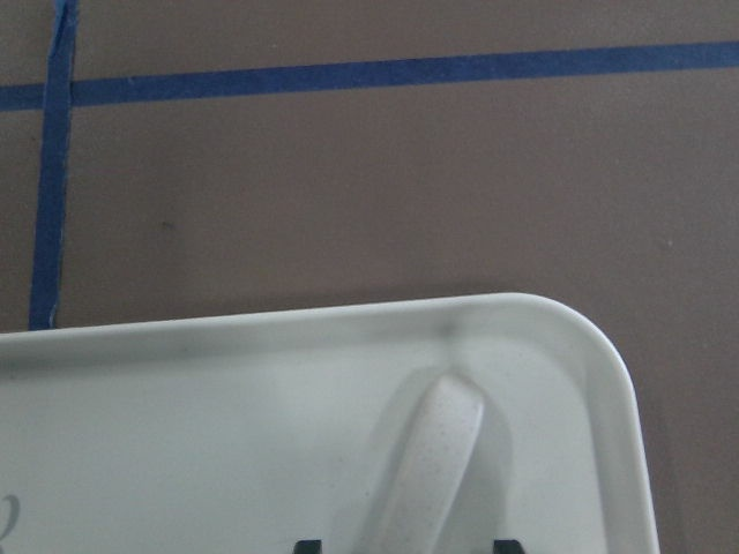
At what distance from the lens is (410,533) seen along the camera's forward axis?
0.157 meters

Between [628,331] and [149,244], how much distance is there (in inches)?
6.24

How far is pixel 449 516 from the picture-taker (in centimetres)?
15.8

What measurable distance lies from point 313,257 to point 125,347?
0.213ft

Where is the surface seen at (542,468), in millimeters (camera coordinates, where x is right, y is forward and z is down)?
(51, 160, 56)

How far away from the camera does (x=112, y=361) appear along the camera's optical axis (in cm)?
16.9

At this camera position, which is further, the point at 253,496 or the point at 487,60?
the point at 487,60

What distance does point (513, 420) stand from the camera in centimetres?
16.3

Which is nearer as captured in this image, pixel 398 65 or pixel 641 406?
pixel 641 406

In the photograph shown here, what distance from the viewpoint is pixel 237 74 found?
0.626 ft

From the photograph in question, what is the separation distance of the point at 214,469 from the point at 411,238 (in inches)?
3.74

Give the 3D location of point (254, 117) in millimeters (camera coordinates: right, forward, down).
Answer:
(-40, 187, -57)

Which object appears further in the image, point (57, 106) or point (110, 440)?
point (57, 106)

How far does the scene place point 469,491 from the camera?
0.160 m

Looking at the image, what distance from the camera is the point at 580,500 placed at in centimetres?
15.8

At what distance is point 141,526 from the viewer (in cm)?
16.1

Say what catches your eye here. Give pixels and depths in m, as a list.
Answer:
- off-white spoon [428, 473]: 0.160 m
